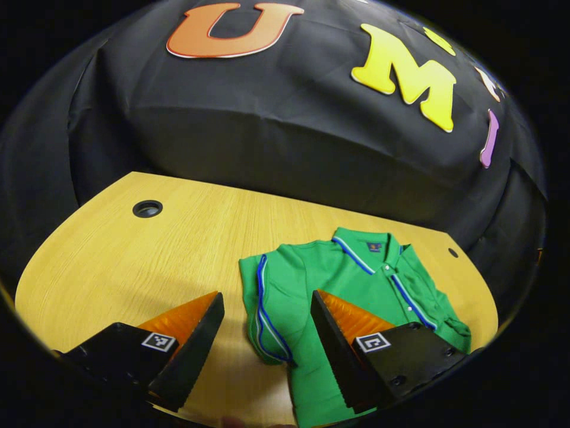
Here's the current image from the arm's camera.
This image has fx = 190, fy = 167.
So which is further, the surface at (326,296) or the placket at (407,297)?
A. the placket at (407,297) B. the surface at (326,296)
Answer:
A.
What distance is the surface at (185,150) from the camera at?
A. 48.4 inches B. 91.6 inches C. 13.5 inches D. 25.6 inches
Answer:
C.
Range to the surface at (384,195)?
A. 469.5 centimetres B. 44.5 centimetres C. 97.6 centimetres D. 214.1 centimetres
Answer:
B.
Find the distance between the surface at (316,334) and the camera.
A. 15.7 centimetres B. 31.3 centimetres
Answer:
A.
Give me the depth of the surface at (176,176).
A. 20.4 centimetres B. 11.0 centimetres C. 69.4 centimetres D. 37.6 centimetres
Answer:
D.
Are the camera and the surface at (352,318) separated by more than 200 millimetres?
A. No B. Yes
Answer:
A.
